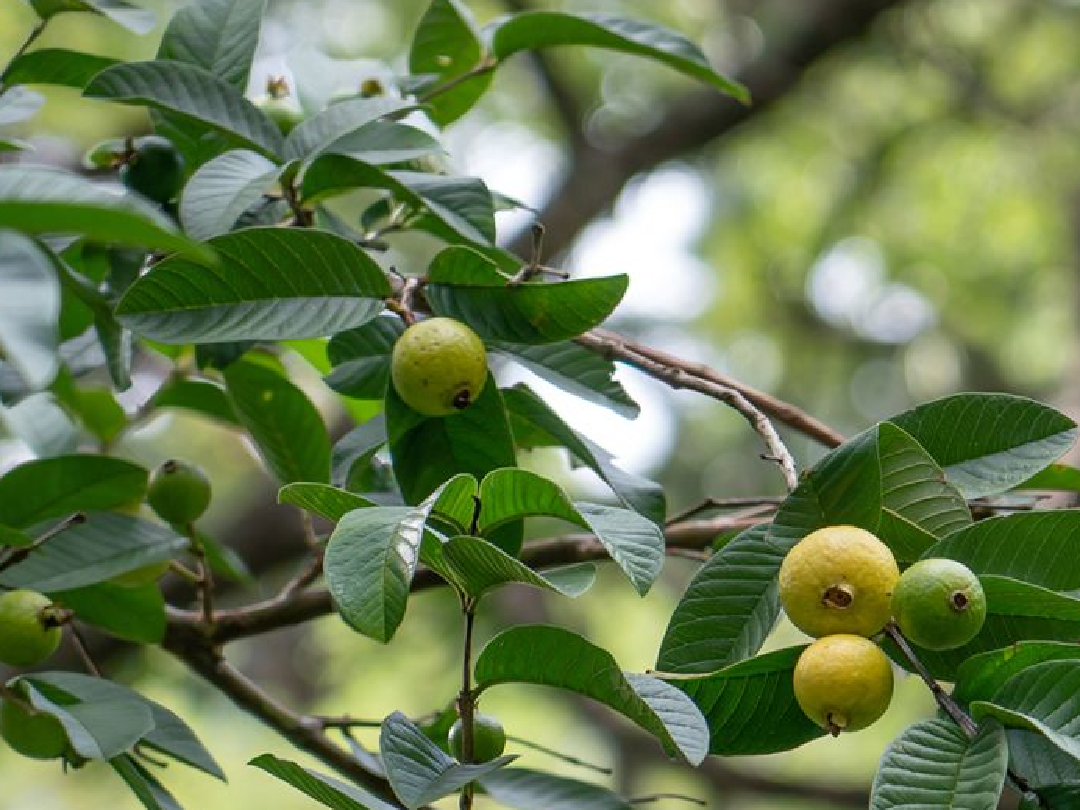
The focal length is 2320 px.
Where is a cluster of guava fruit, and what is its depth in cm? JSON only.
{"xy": [863, 609], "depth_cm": 73.6}
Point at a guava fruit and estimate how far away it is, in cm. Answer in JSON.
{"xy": [838, 582], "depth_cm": 73.4}
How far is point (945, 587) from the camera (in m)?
0.716
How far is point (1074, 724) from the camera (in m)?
0.718
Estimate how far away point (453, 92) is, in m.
1.041
